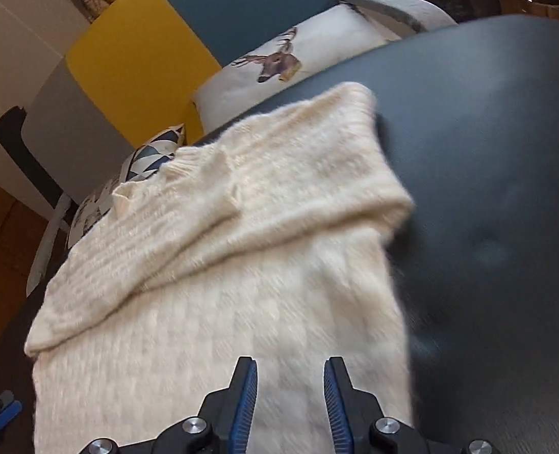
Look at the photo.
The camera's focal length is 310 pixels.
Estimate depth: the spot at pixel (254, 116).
31.6 cm

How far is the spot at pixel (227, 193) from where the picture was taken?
24.0 cm

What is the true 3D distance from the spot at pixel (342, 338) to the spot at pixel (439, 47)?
33.3 cm

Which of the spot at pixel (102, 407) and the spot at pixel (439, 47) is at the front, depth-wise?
the spot at pixel (102, 407)

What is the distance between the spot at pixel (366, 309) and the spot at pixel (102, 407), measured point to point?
23.7 cm

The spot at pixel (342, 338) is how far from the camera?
14.6 cm

